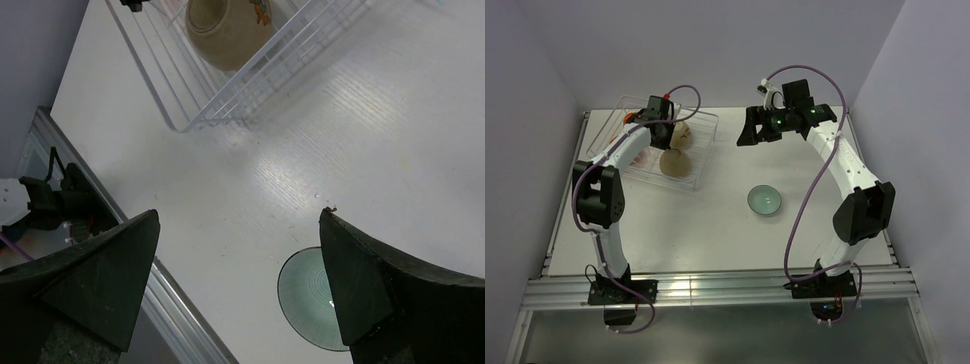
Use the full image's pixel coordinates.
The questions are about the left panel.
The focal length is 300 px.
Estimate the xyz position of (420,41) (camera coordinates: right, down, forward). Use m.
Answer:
(0.182, -0.146, 0.312)

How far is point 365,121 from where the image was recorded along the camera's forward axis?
34.4 centimetres

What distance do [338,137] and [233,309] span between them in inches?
11.60

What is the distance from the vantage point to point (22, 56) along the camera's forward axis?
0.627m

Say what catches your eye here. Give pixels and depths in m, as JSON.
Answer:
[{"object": "teal bowl", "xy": [311, 300], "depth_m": 0.361}]

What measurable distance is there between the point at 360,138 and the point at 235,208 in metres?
0.198

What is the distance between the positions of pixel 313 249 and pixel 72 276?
278 mm

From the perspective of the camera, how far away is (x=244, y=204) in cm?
43.4

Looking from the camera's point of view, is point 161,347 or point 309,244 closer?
point 309,244

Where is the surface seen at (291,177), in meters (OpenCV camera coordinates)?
(0.056, -0.004, 0.394)

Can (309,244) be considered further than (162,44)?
No

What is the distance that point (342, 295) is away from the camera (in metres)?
0.110

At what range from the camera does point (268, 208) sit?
16.31 inches

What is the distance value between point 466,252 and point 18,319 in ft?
1.187

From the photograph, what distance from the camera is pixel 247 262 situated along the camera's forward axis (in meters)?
0.436

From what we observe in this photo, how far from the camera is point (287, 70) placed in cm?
39.0

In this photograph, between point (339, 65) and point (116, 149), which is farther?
point (116, 149)

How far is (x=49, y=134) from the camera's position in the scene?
696mm
